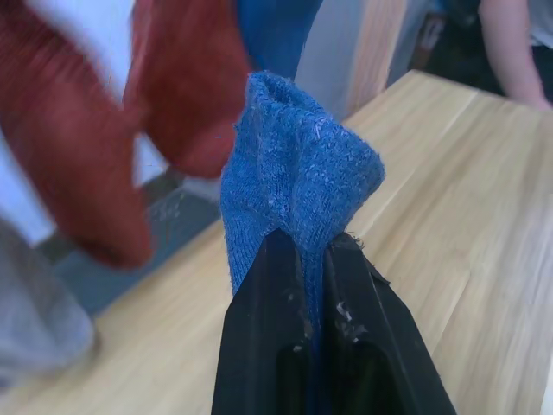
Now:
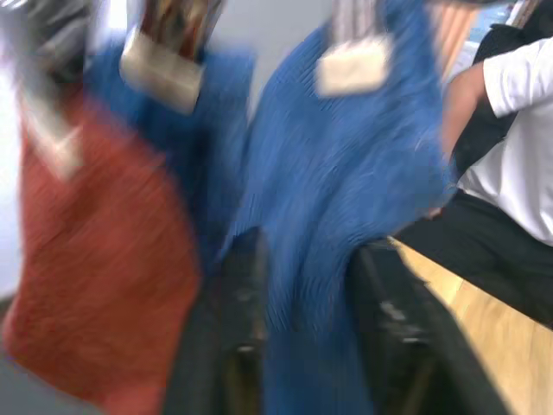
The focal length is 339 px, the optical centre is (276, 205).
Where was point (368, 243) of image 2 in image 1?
on the gripper
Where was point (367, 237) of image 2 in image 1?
moved
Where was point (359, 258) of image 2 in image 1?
on the gripper
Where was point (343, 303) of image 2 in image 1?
on the gripper
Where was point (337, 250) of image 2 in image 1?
moved
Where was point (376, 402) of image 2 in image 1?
on the gripper
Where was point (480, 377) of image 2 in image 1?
on the gripper
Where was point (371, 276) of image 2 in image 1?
on the gripper
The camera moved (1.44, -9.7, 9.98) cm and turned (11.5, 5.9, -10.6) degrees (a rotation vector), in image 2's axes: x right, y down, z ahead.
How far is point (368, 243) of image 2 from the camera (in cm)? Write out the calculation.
Match in image 1: it moves with the camera, so can't triangulate
Depth by eye ≈ 8.2 cm
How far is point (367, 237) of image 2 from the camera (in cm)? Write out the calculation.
Match in image 1: it moved, so can't triangulate
Depth by eye ≈ 8.2 cm
